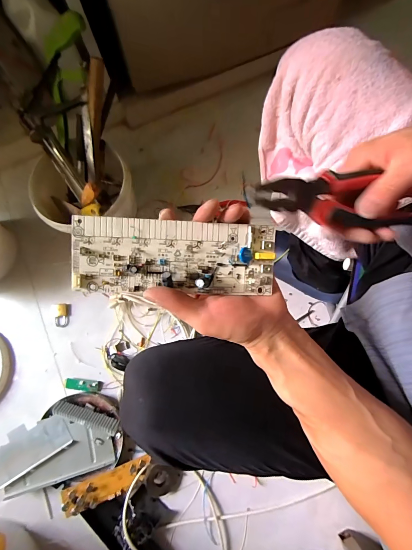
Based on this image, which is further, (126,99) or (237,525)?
(126,99)

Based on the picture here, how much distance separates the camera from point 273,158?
502 millimetres

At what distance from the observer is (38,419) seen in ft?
2.237

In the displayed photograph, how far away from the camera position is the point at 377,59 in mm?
367

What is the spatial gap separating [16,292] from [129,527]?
62.0cm

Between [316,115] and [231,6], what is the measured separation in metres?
0.456

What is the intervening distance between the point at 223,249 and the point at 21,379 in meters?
0.705

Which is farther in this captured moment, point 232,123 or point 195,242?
point 232,123

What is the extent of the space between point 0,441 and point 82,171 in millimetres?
638

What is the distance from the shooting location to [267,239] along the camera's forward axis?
0.289m

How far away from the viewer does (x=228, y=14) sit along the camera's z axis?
658 mm

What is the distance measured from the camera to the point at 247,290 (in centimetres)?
29.1

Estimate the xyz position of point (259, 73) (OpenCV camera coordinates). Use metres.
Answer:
(0.157, -0.588, 0.849)

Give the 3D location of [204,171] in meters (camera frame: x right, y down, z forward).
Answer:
(-0.004, -0.300, 0.849)

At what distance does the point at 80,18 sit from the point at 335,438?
81.7 cm

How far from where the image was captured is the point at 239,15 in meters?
0.668

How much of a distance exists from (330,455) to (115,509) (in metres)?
0.605

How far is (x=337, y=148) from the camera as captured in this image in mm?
397

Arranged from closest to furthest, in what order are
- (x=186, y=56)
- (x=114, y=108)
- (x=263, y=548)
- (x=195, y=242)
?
(x=195, y=242) < (x=263, y=548) < (x=186, y=56) < (x=114, y=108)

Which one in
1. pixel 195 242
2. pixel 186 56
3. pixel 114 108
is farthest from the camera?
pixel 114 108

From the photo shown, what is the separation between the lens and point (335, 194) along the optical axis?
0.865 feet

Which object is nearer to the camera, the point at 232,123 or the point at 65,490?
the point at 65,490

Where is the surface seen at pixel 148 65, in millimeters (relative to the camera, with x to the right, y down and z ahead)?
(-145, -530, 738)
